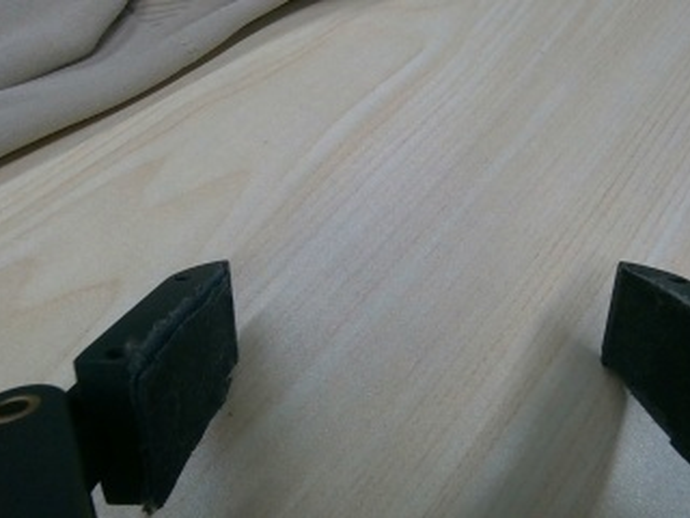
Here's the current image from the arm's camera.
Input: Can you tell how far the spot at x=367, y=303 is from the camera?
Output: 111 mm.
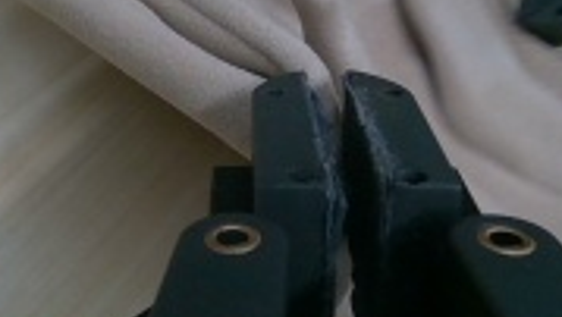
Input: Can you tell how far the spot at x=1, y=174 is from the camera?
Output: 155 mm.
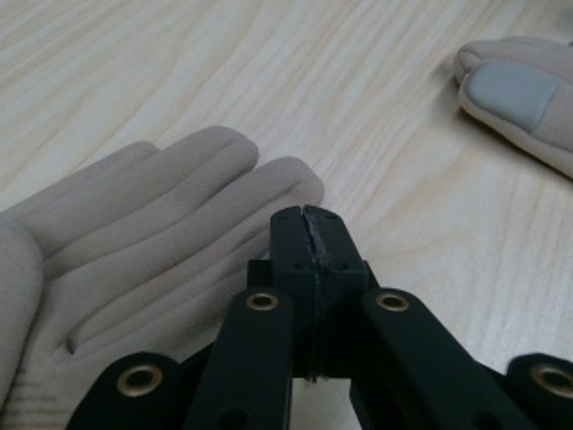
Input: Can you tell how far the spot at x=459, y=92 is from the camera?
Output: 145 mm.
